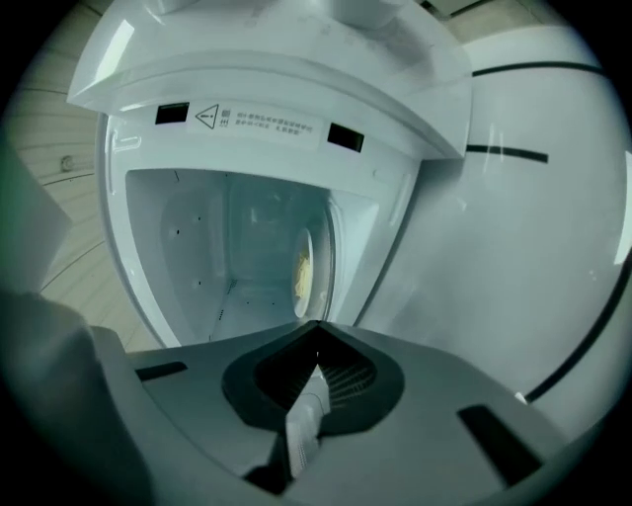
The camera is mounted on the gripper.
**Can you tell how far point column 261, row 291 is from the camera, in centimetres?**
36.2 centimetres

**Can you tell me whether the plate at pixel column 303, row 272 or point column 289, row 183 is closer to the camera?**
the plate at pixel column 303, row 272

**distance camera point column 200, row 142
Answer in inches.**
2.2 inches

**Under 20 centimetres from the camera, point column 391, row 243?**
yes

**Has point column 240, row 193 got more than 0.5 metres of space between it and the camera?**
no

